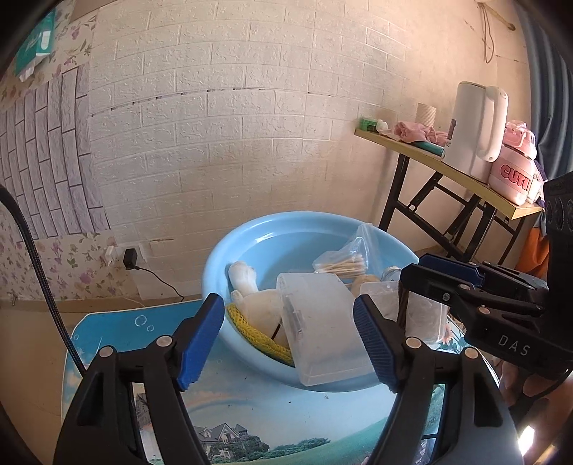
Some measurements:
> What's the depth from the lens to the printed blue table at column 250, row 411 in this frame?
About 6.6in.
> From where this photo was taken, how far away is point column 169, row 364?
It's 2.4in away.
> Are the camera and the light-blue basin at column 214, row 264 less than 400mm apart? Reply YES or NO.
YES
